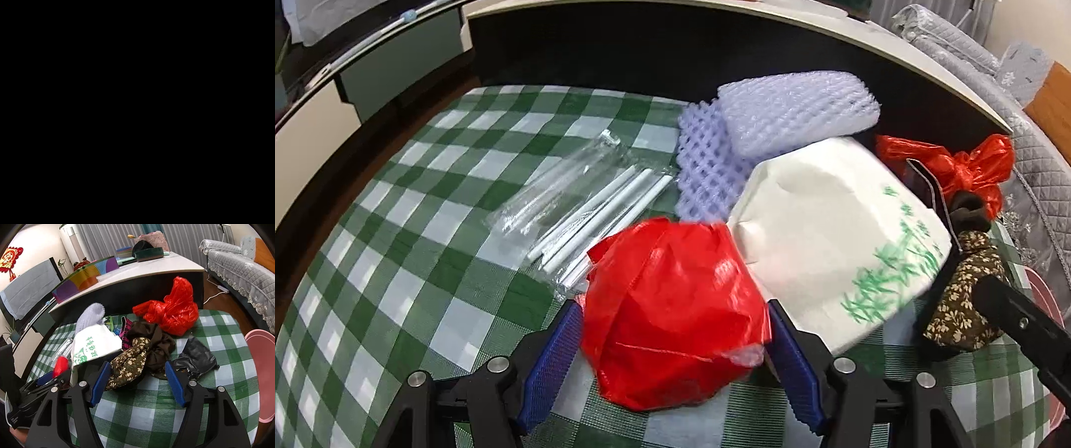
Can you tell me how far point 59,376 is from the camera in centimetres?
13.7

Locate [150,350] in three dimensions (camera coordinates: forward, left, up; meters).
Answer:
(0.137, -0.017, -0.017)

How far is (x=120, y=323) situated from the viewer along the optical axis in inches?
10.43

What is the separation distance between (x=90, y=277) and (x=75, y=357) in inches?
10.11

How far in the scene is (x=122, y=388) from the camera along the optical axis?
0.489ft

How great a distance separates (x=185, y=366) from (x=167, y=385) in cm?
3.7

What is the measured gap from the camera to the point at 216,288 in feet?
2.710

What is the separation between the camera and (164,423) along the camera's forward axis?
97 millimetres

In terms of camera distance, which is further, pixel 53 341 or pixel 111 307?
pixel 53 341

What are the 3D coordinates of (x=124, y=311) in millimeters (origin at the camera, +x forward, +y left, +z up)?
(271, 33, 67)

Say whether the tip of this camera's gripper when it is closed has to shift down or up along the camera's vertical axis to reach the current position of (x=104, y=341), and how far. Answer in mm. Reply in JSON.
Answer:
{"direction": "up", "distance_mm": 30}

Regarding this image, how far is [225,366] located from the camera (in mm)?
115

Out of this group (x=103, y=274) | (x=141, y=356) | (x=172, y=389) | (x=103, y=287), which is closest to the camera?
(x=172, y=389)

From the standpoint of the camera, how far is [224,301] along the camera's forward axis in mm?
657

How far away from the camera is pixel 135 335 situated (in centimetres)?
14.9

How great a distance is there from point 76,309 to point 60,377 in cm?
24.5

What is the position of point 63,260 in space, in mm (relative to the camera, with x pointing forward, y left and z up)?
(1157, 1331, 1374)

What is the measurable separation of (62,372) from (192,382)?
211 mm

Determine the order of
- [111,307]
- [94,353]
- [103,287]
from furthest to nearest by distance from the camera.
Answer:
1. [111,307]
2. [103,287]
3. [94,353]

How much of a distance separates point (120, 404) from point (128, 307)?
0.215m

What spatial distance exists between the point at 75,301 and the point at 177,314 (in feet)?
0.972

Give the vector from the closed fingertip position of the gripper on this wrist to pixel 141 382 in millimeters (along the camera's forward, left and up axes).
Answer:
(19, -4, -31)

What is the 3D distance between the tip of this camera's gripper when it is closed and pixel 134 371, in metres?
0.020

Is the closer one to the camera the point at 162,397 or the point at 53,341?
the point at 162,397

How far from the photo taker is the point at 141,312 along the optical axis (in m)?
0.223

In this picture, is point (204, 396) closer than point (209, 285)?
Yes

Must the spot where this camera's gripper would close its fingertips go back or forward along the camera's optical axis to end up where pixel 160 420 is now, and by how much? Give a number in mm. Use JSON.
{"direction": "back", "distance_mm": 28}
